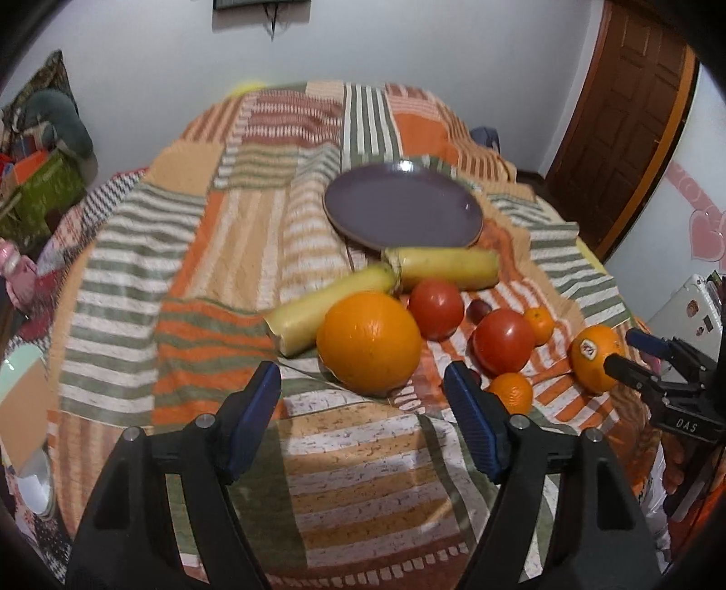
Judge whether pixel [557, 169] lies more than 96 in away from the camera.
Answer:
No.
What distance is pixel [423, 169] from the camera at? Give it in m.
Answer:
Roughly 0.367 m from the viewpoint.
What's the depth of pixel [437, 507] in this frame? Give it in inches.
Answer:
Close to 4.4 in.
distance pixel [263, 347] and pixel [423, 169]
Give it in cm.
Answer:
My estimate is 31.9 cm.
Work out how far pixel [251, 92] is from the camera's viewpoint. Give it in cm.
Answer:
41.5 cm.
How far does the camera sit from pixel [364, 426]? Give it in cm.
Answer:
That's 14.6 cm.
